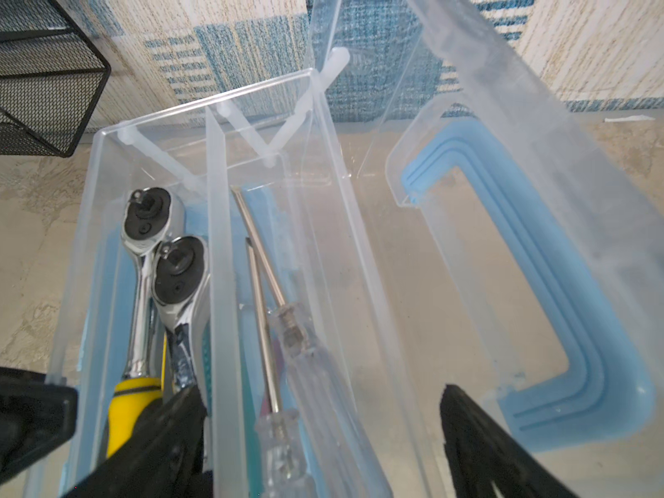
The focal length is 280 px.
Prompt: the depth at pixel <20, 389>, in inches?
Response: About 3.2 inches.

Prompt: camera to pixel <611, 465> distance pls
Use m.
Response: About 0.195 meters.

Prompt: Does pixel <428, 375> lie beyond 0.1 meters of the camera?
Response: Yes.

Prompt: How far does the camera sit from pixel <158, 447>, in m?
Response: About 0.069 meters.

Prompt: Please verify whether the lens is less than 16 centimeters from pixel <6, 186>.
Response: No.

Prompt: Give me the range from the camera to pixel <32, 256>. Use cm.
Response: About 32.6 centimeters.

